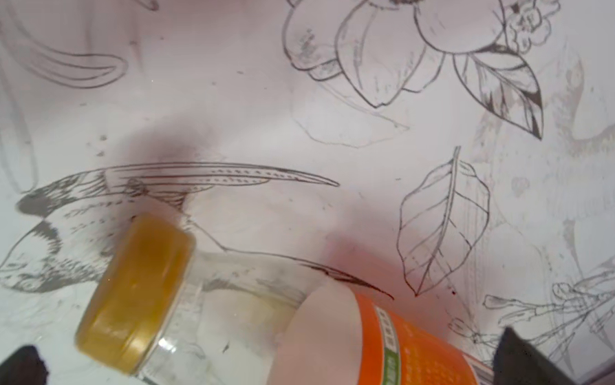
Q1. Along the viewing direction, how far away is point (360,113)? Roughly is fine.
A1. about 0.17 m

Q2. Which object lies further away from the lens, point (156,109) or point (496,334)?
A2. point (496,334)

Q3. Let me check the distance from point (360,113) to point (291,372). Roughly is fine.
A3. about 0.08 m

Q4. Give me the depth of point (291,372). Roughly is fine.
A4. about 0.14 m

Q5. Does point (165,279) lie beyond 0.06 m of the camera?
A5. yes

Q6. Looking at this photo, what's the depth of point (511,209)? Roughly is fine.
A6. about 0.20 m

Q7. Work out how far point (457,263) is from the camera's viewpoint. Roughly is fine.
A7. about 0.21 m

